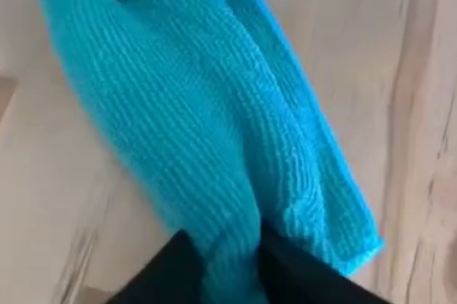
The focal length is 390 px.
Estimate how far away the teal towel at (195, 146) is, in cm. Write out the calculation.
Actual size: about 5.3 cm
Opposite edges: (133, 176), (312, 93)
Size in the image = sqrt((312 - 133)^2 + (176 - 93)^2) = 197 px
Distance from the camera = focal length * actual size / size in the image = 390 * 5.3 / 197 = 10.5 cm
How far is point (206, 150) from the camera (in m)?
0.095
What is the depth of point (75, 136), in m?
0.109
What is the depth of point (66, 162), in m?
0.107
